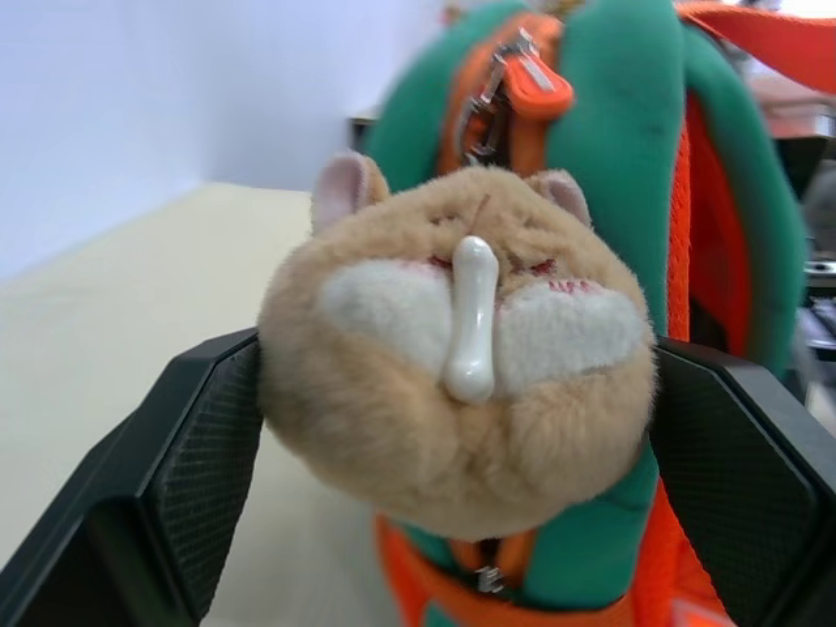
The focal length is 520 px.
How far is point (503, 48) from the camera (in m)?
0.124
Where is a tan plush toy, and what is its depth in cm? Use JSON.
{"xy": [379, 425], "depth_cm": 7.5}
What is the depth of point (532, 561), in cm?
10.5
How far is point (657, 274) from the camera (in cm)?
10.2
